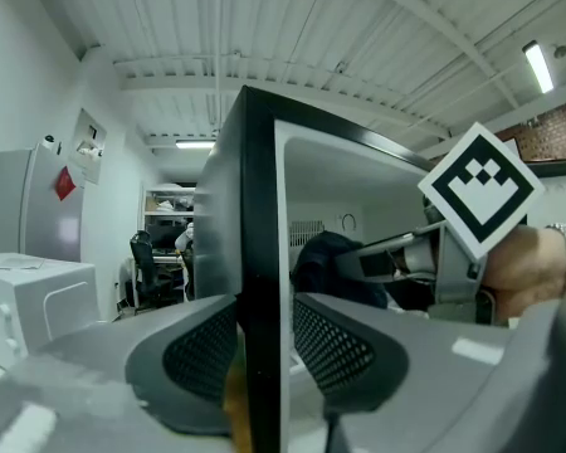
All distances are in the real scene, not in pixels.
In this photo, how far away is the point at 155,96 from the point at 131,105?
14.22 inches

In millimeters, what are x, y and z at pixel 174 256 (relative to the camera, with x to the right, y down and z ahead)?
(-1630, 487, 2616)

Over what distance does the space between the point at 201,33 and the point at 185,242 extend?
6.734ft

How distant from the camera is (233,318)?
0.111 metres

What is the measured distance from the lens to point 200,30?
1.095 meters

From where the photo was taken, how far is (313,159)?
0.160 m

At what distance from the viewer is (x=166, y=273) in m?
2.476

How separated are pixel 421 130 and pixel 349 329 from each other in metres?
3.992

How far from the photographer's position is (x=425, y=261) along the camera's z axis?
0.127 meters

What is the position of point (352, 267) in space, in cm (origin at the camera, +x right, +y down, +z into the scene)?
(6.9, 4.1, 18.5)

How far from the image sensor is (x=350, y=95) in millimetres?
2208

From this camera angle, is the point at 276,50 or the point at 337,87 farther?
the point at 337,87

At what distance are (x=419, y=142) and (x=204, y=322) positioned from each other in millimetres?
4775

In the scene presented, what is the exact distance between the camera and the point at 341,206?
0.435 m

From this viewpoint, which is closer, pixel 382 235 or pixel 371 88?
pixel 382 235

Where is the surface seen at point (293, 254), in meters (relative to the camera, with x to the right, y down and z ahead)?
(0.021, 0.054, 0.366)

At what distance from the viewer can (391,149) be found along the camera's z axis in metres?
0.181

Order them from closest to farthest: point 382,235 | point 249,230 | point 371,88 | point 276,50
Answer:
point 249,230 → point 382,235 → point 276,50 → point 371,88

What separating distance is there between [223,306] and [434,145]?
496.3cm

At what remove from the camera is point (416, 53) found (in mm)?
1349

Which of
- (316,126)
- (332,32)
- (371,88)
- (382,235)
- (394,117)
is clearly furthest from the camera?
(394,117)

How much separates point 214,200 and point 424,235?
164 millimetres

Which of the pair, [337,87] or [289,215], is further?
[337,87]
